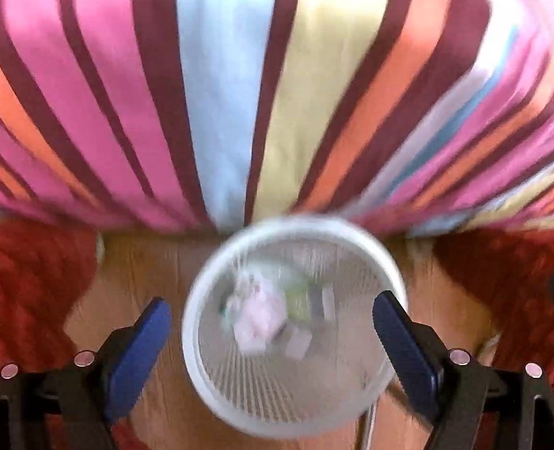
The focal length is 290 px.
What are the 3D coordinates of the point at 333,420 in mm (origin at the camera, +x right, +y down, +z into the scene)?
(64, 217, 267)

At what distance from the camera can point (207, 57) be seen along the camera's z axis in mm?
88

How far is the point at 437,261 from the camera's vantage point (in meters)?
0.449

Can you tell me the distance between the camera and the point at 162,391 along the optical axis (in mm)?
430

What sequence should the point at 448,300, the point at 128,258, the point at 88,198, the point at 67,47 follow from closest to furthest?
the point at 67,47, the point at 88,198, the point at 128,258, the point at 448,300

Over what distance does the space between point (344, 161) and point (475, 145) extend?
8.5 centimetres

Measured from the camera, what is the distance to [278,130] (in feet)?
0.437

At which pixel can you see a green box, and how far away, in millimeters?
(299, 304), 476 millimeters

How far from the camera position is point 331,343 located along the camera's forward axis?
0.406 metres

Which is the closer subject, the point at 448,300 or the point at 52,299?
the point at 52,299

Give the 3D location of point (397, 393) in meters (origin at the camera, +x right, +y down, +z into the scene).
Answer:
(0.205, 0.284, 0.404)

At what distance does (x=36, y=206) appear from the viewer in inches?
7.29

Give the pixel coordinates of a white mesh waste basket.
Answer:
(223,411)

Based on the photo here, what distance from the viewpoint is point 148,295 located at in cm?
44.8

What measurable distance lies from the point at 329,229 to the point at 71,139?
24.1 cm

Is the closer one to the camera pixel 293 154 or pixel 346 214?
pixel 293 154

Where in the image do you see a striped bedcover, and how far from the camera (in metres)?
(262, 74), 0.098 metres

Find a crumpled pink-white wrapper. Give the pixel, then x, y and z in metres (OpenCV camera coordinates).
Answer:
(257, 321), at (-0.031, 0.151, 0.441)

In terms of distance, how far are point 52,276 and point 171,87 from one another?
0.195 meters

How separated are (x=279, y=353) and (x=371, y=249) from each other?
237 millimetres

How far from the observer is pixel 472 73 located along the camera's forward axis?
0.296 feet
